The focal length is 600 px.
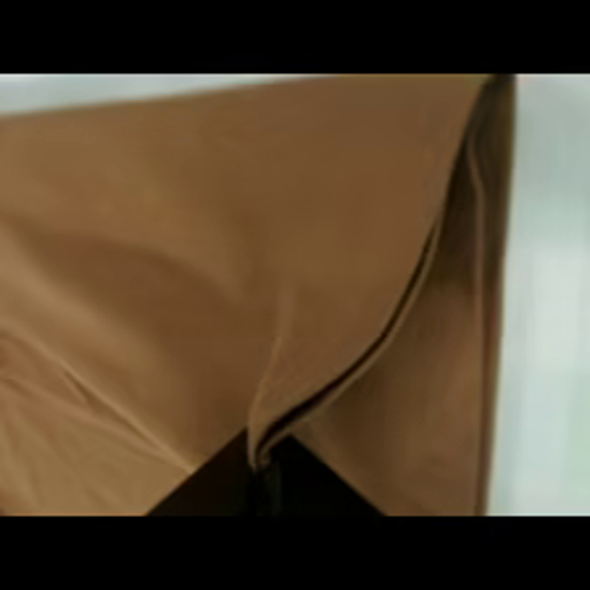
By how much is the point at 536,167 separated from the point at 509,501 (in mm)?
118

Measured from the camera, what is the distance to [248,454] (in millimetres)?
170

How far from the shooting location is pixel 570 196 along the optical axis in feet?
0.567

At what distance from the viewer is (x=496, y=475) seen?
0.216 meters

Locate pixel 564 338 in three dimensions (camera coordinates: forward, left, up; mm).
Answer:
(187, -96, -3)

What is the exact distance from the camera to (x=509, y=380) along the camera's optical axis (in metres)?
0.201

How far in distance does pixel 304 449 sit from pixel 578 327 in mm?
92

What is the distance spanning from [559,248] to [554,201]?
0.014m

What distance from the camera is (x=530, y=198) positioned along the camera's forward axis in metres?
0.178

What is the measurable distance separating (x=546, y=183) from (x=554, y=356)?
55 millimetres

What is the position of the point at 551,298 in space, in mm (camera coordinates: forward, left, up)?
(185, -90, 9)

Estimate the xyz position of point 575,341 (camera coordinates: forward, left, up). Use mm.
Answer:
(186, -98, -4)

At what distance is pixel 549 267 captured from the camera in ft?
0.597

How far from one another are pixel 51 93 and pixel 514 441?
247mm

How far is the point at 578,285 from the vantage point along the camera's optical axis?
0.180 m

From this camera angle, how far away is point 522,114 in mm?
172

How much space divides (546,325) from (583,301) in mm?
13

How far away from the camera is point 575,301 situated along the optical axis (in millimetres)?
182
